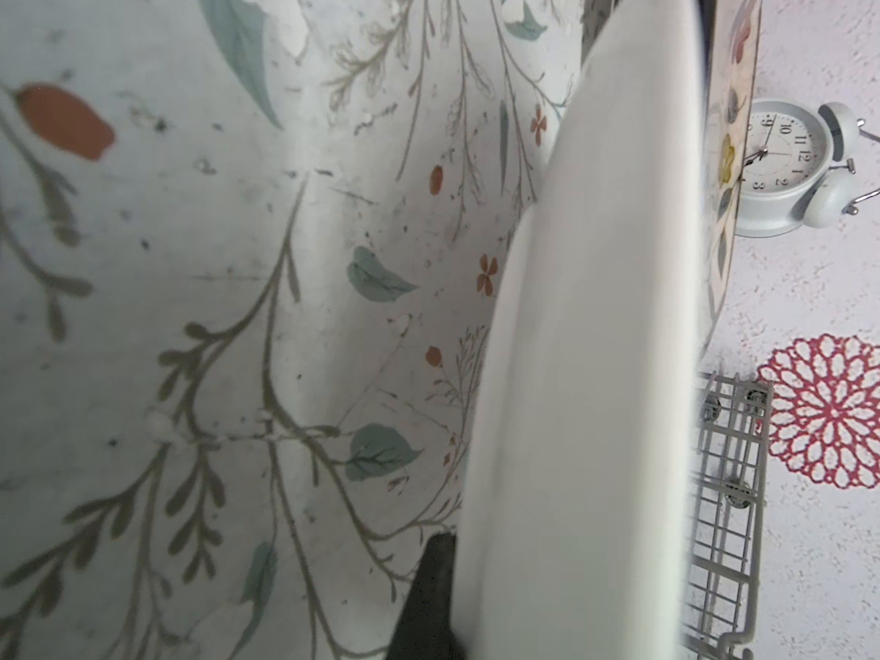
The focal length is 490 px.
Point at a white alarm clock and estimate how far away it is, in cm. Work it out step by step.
Position in the image: (797, 183)
Endpoints: (813, 226), (820, 106)
Span in pixels = √((820 − 813)² + (226 − 106)²) = 120 px
Physical span ≈ 10.5 cm
Distance from the camera = focal length × physical span ÷ span in pixels = 490 × 10.5 ÷ 120 = 42.9 cm
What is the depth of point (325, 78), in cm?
10.2
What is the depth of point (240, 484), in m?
0.096
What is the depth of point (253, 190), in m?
0.091
